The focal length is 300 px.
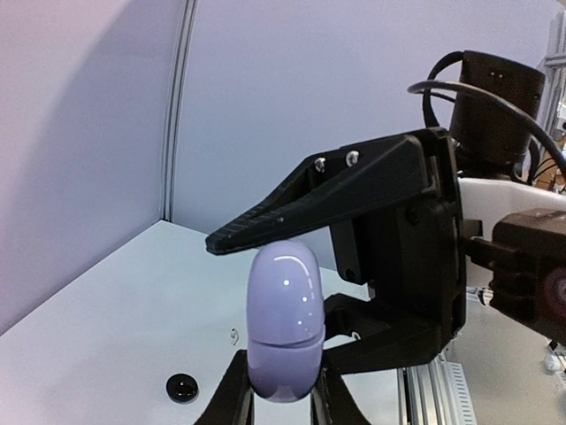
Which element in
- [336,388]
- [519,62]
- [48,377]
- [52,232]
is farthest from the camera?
[519,62]

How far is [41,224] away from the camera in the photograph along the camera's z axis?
447 millimetres

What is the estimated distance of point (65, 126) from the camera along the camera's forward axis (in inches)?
17.99

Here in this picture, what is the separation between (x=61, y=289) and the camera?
522mm

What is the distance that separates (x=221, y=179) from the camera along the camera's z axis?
862 millimetres

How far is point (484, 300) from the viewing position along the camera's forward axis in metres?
0.750

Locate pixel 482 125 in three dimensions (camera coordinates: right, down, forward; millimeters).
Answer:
(114, -46, 139)

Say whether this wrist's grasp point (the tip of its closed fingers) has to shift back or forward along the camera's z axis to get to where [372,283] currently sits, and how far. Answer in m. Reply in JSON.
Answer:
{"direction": "forward", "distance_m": 0.063}

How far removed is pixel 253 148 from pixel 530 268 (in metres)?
0.772

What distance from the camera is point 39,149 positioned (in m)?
0.407

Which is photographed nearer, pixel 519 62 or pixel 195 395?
pixel 195 395

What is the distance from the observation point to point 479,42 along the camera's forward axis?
22.31 inches

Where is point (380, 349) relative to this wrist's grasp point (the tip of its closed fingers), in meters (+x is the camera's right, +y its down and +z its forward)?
(0.040, 0.004, 0.014)

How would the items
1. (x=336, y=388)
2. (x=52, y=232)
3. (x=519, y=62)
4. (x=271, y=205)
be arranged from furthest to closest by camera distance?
(x=519, y=62)
(x=52, y=232)
(x=271, y=205)
(x=336, y=388)

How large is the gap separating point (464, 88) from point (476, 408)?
0.590 meters

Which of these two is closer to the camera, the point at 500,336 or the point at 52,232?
the point at 52,232

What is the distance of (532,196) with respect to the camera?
11.2 cm

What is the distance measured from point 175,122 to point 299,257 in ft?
2.797

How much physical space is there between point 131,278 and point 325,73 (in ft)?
2.202

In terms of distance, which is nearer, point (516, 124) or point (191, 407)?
point (516, 124)

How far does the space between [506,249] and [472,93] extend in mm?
96

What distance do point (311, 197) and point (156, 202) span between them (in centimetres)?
86.1

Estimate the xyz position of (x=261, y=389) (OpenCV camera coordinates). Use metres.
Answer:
(-0.005, 0.049, 0.072)

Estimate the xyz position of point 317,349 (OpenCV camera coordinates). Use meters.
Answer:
(0.010, 0.037, 0.073)

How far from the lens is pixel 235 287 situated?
66.5cm

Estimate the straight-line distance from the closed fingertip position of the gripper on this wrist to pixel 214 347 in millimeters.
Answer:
459

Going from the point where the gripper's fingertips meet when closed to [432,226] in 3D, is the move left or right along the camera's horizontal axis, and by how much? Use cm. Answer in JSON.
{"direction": "right", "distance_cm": 6.0}
